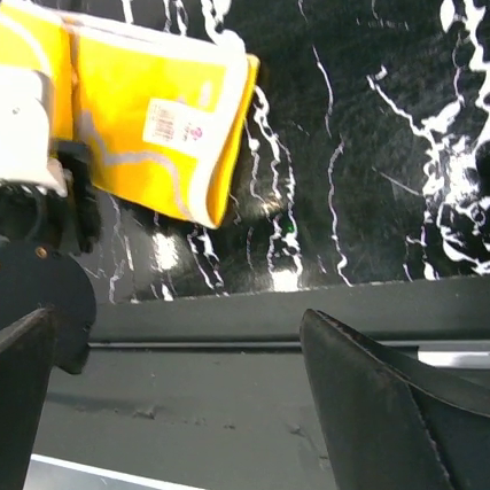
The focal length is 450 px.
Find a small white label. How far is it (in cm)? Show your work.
Position in the image: (176, 126)
Edge pixels: (169, 146), (182, 105)
Span in pixels = sqrt((182 - 169)**2 + (146 - 105)**2) = 43 px
Actual span ~ 3.0 cm
Depth = focal length * actual span / span in pixels = 450 * 3.0 / 43 = 31.4 cm
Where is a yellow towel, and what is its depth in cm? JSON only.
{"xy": [31, 36], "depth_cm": 33.4}
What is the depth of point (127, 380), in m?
0.402
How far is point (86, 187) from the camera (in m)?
0.294
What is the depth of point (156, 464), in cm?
39.7
